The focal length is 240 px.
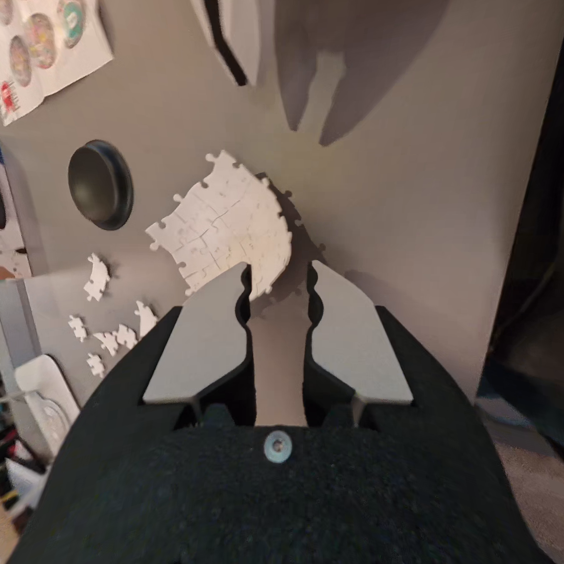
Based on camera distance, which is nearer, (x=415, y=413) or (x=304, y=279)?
(x=415, y=413)

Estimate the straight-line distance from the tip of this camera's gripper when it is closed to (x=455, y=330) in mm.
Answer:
128

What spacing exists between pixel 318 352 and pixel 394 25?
190 millimetres

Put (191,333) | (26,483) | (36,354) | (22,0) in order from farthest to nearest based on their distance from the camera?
(26,483) → (36,354) → (22,0) → (191,333)

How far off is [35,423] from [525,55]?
2.648ft

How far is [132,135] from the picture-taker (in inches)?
8.92

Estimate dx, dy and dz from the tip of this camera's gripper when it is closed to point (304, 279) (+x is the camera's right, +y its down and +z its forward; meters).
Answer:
(0.020, 0.008, 0.051)

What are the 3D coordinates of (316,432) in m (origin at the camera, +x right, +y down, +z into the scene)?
(0.007, 0.033, 0.051)

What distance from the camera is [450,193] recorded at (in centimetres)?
14.6

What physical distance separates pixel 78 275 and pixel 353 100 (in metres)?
0.365

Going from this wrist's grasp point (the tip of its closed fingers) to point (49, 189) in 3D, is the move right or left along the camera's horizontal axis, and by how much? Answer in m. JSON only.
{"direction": "left", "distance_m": 0.286}

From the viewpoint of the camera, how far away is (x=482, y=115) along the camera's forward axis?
0.434ft

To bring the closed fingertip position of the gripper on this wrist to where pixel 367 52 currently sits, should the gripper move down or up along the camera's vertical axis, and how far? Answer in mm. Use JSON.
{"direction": "up", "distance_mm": 131}

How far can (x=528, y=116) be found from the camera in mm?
126

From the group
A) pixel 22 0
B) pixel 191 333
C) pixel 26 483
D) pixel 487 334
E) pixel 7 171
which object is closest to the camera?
pixel 191 333

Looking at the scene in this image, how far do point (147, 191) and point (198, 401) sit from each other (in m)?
0.240

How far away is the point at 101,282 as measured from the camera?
0.950 feet

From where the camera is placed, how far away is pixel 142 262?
0.853 feet

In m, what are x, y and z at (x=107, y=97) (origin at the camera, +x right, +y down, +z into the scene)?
(-0.168, -0.178, 0.227)

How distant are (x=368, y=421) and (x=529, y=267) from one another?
151mm

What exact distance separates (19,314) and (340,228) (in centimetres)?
53.8

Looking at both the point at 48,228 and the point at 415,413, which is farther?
the point at 48,228

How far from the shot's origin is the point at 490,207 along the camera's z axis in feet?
0.459

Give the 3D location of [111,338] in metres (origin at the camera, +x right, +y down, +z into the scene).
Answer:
(-0.223, 0.074, 0.309)

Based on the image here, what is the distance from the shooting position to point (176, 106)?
0.202m

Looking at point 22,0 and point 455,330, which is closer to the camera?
point 455,330

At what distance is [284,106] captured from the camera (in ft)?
0.558
